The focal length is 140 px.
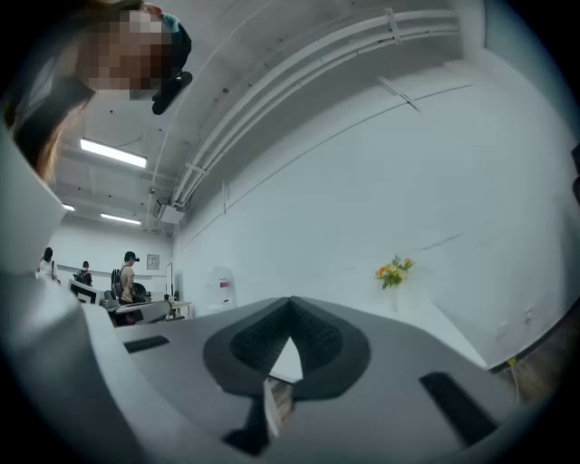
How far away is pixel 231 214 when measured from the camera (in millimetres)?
1761

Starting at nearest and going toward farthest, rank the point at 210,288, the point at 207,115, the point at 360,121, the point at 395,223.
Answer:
the point at 395,223 < the point at 360,121 < the point at 210,288 < the point at 207,115

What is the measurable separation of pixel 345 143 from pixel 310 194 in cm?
52.3

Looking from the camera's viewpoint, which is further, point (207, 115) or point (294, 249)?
point (207, 115)

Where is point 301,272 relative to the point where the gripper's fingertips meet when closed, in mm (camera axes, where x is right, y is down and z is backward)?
(96, 278, -923)

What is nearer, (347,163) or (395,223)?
(395,223)

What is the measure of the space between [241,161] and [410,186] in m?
2.067

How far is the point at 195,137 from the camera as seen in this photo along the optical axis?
76.43 inches

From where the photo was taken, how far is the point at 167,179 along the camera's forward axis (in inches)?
91.21

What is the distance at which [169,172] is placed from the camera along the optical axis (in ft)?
7.632

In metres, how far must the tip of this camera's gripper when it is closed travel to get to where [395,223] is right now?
0.888

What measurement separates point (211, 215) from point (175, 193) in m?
0.960

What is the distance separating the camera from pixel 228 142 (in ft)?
4.864

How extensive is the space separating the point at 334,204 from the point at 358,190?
0.629ft

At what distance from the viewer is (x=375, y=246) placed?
0.759 m

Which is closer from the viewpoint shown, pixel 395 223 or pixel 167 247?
pixel 395 223

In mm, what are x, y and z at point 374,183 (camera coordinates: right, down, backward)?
(572, -311, -812)

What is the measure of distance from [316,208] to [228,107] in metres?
1.850

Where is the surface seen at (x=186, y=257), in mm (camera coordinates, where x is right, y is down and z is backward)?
(-2466, 674, -2776)

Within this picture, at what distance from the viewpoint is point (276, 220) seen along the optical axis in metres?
1.265

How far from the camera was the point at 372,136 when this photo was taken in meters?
0.847

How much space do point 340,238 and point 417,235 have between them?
0.483 meters

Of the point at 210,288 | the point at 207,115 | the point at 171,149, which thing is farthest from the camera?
the point at 171,149

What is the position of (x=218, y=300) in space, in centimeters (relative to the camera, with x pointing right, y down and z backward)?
(-81.2, 81.2, -136.4)

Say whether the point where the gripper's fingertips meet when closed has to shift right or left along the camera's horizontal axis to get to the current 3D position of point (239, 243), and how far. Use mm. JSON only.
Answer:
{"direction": "left", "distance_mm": 583}

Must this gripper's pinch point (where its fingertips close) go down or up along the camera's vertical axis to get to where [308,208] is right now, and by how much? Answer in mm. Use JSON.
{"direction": "up", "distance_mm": 220}

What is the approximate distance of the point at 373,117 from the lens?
842 millimetres
